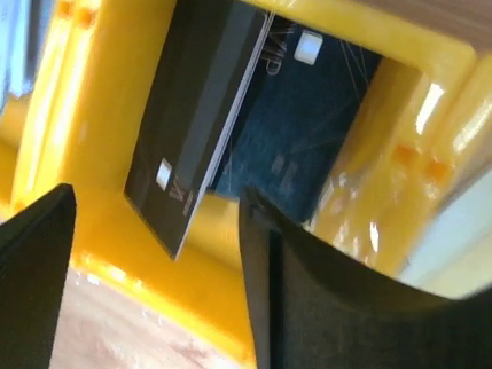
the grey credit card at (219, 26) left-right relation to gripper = right
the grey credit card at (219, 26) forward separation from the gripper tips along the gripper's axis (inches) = 3.2
